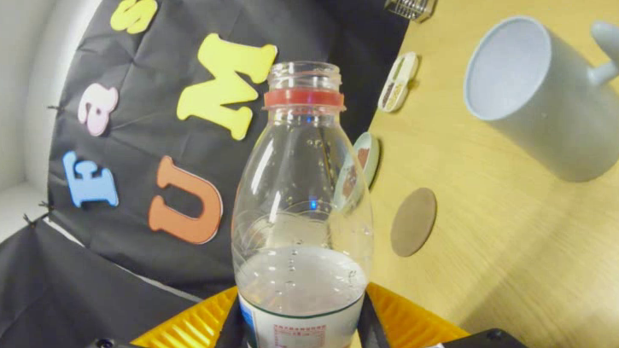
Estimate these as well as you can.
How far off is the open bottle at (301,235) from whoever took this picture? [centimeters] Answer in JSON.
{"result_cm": 9.7}

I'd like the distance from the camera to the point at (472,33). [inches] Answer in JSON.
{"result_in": 16.7}

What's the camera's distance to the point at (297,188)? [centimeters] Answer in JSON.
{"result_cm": 9.8}

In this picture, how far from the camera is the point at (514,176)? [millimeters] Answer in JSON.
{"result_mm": 257}

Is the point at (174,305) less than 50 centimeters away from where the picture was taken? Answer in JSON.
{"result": false}

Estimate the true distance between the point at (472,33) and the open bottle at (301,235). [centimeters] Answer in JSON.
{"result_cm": 58.6}

